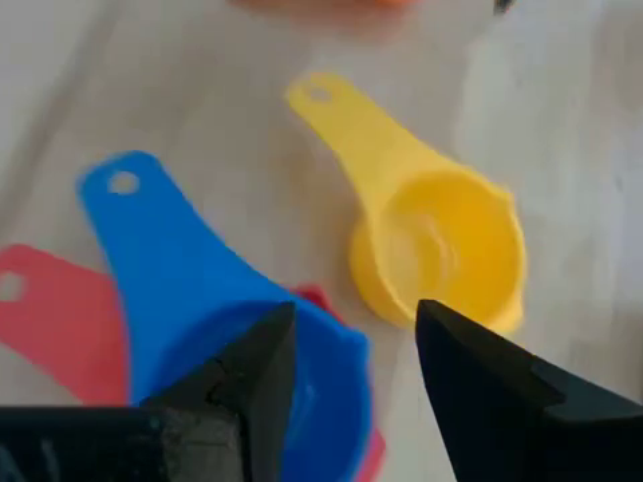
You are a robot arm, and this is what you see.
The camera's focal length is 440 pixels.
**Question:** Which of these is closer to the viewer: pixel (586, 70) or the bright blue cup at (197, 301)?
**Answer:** The bright blue cup at (197, 301)

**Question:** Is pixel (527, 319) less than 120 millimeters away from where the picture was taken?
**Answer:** No

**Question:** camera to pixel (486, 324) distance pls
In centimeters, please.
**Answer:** 18.5 centimeters

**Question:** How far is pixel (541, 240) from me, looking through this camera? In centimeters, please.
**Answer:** 26.5 centimeters

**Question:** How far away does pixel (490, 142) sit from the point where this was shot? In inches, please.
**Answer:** 10.4 inches

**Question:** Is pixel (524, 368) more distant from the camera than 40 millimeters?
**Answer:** Yes

